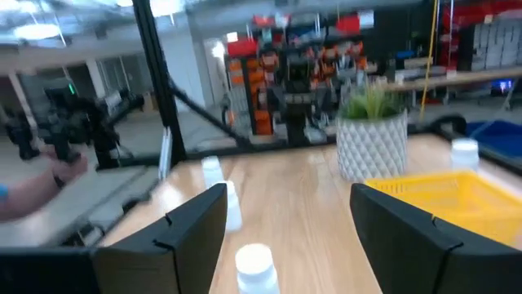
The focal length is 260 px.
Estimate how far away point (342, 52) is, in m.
2.102
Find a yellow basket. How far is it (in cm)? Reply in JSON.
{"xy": [455, 195], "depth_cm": 37.5}
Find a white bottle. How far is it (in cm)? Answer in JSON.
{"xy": [258, 282], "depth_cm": 22.4}
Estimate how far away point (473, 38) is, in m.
2.156
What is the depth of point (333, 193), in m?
0.495
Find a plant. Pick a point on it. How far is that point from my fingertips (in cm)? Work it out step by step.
Where the fingertips would meet: at (289, 193), depth ~ 10.9 cm
Plant: at (372, 104), depth ~ 47.6 cm
Forward = object depth - fingertip depth = 47.6 - 10.9 = 36.7 cm
Right of the fingertips ~ 18.7 cm
Down from the fingertips ~ -9.7 cm
Total distance = sqrt(forward**2 + right**2 + down**2) = sqrt(36.7**2 + 18.7**2 + (-9.7)**2) = 42.3 cm
